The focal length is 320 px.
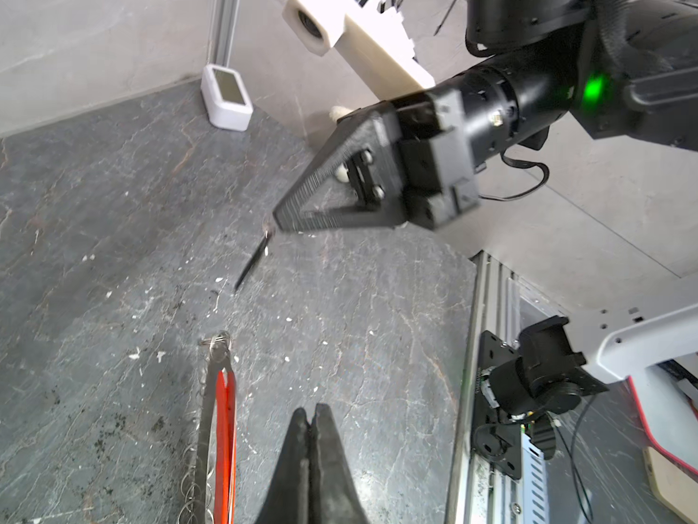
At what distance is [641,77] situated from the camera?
0.185 m

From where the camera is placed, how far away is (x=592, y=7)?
183 millimetres

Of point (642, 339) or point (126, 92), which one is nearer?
point (642, 339)

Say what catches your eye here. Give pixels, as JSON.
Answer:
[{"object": "keys", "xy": [250, 265]}]

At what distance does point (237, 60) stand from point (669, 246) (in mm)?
911

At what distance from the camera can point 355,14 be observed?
0.521 ft

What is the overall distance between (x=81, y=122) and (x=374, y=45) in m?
0.510

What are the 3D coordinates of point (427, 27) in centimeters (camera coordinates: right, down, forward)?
(13.2, -37.9, 54.6)

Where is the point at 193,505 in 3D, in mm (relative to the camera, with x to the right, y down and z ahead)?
(-138, 200, 273)

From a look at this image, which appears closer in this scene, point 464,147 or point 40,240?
point 464,147

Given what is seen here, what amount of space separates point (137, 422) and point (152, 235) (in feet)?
0.704

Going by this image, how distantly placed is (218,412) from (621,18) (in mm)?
399

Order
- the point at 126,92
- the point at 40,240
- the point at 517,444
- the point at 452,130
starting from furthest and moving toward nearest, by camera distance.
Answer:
the point at 126,92, the point at 517,444, the point at 40,240, the point at 452,130

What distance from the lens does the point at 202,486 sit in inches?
11.13

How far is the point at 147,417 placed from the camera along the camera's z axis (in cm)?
28.8

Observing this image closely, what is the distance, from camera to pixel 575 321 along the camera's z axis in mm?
412

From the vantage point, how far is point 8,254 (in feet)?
0.977

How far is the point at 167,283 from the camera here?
1.198 ft
